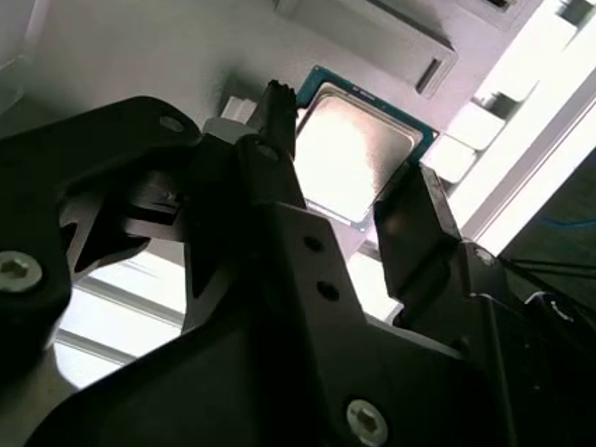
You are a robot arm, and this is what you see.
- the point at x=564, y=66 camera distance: 19.3cm
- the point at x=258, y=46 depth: 18.5cm
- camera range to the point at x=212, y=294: 10.2cm
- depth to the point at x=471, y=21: 17.7cm
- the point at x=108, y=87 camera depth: 19.5cm
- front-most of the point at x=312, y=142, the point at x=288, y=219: the point at x=288, y=219
